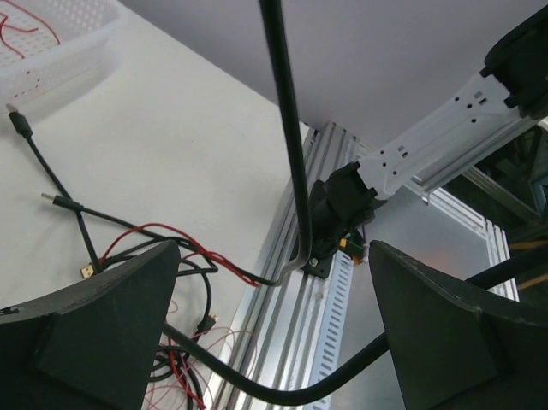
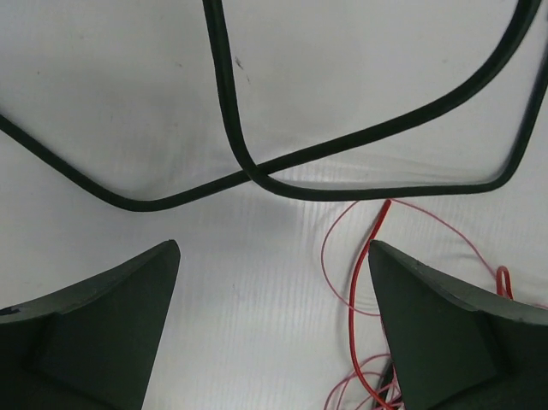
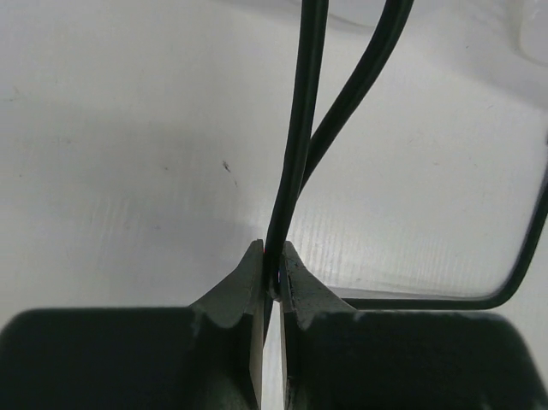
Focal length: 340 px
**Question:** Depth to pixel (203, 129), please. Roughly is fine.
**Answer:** about 19cm

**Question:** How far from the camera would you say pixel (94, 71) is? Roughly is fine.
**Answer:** about 18cm

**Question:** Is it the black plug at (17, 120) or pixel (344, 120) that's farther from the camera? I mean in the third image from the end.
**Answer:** pixel (344, 120)

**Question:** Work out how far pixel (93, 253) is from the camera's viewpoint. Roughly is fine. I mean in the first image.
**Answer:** about 40cm

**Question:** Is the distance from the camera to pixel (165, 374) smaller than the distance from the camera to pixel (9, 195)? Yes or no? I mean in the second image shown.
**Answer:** no

